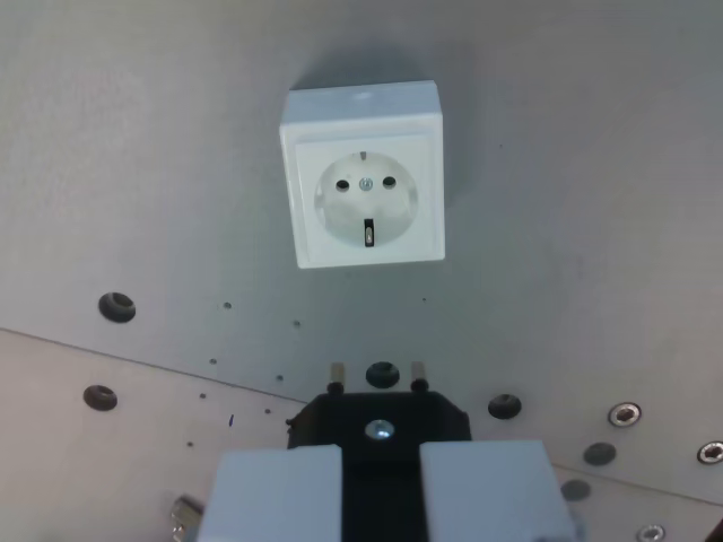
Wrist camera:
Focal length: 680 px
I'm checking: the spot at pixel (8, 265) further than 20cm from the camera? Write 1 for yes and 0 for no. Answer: 1
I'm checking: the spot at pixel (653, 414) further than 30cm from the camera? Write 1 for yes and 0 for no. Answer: 1
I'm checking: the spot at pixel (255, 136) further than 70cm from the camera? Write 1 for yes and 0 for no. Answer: 0
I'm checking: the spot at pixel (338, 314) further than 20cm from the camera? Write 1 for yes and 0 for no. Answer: 1
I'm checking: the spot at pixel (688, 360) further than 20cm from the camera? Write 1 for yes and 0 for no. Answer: 1
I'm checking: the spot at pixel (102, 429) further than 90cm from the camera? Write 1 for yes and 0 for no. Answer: 0
